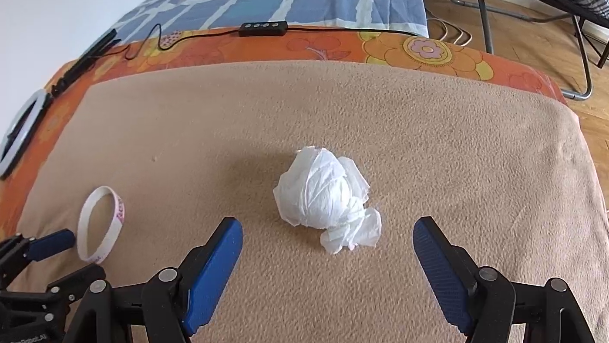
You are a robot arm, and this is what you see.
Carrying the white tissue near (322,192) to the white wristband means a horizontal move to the left in the frame.
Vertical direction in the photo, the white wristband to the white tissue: up.
